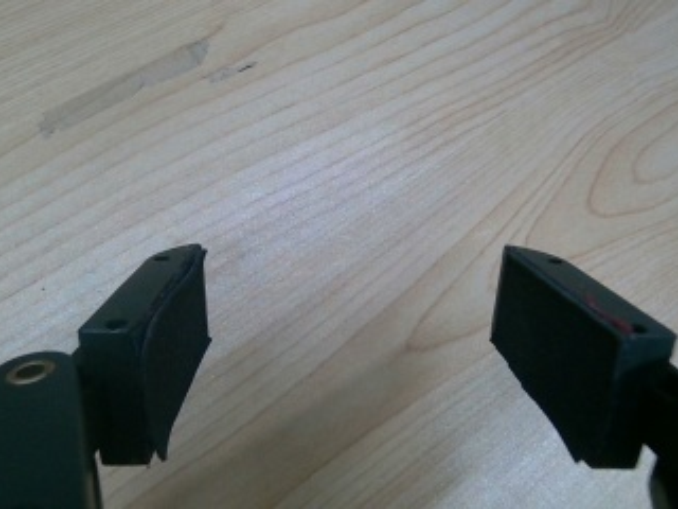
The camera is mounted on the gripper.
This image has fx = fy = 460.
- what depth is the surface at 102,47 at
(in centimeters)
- ~15.2 cm.
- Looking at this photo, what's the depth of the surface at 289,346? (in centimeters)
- ~12.3 cm.
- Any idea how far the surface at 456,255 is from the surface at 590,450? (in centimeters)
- ~7.0 cm.
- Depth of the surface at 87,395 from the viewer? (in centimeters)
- ~6.3 cm.
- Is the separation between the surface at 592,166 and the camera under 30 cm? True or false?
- True.
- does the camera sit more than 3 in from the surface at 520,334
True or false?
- True.
